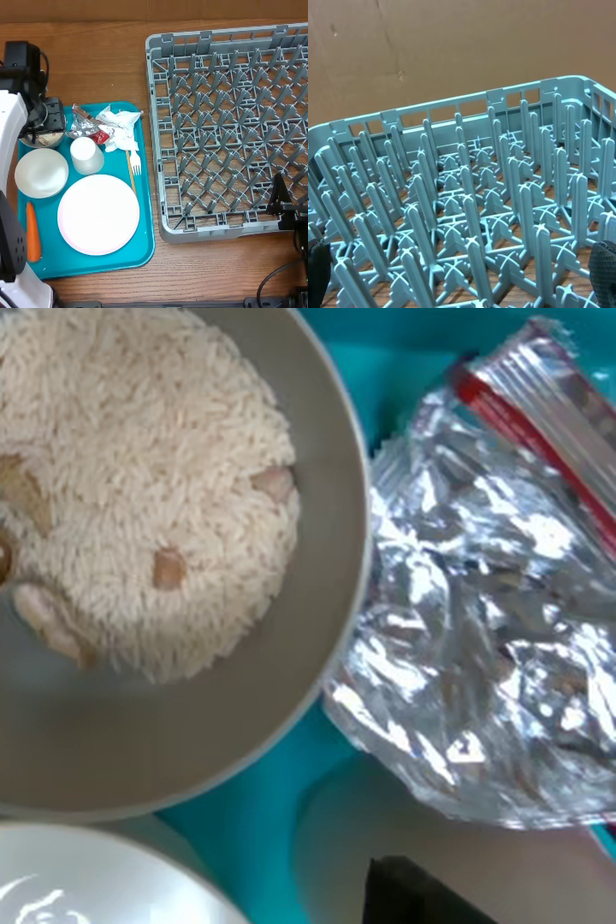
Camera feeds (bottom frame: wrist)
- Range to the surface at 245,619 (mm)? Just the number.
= 177
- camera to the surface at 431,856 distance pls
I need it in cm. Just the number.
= 15.8
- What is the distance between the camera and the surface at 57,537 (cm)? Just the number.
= 16.9
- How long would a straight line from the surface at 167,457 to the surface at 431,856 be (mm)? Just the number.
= 102
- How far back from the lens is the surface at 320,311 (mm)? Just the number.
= 173
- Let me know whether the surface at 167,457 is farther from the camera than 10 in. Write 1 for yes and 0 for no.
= 0
